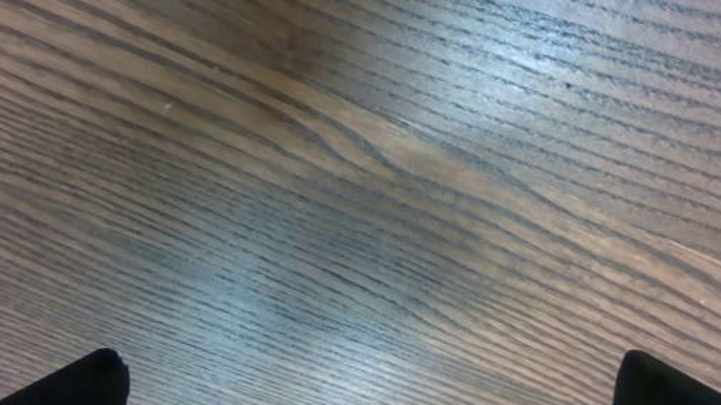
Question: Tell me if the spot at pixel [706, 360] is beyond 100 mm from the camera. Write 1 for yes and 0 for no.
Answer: 1

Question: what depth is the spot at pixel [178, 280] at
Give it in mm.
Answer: 163 mm

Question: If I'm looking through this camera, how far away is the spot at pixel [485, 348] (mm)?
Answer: 170 mm

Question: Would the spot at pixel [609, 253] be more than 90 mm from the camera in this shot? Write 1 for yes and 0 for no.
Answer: 1

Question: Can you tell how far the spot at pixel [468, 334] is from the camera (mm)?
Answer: 168 mm

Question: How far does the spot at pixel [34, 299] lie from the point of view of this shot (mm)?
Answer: 166 mm

